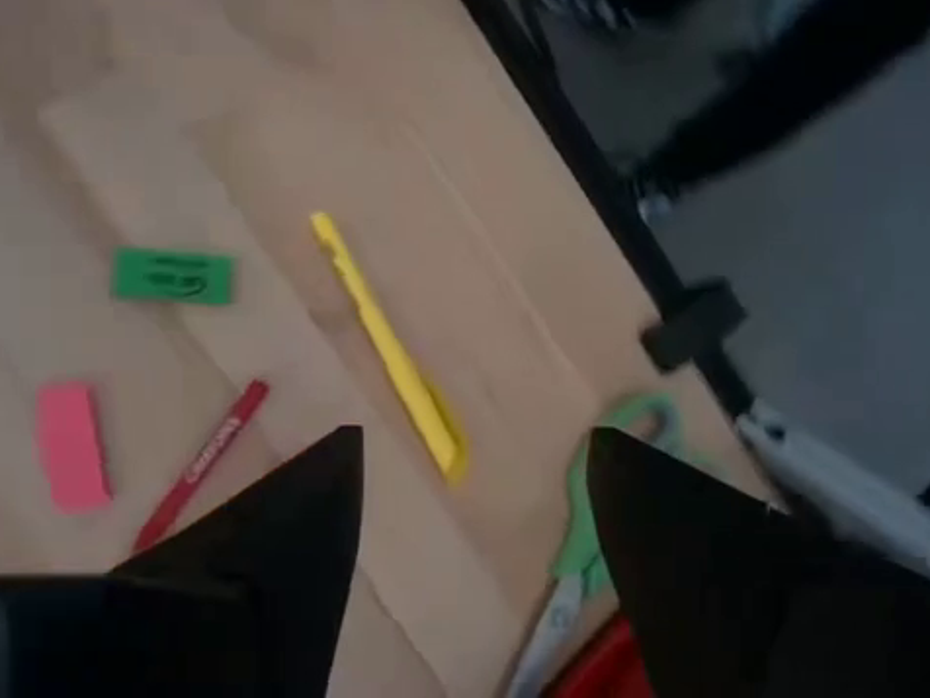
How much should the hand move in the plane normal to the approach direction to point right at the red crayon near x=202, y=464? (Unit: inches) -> left 4 in and down 3 in
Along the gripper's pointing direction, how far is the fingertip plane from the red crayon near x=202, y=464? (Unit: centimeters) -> 14 cm
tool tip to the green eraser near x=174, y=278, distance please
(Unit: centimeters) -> 20 cm
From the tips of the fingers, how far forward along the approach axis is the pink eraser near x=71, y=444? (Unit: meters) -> 0.13 m
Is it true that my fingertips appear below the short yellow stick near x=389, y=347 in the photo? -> yes
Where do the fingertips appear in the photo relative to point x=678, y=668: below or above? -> above
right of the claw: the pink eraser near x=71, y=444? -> no
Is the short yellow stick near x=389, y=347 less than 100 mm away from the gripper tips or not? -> no
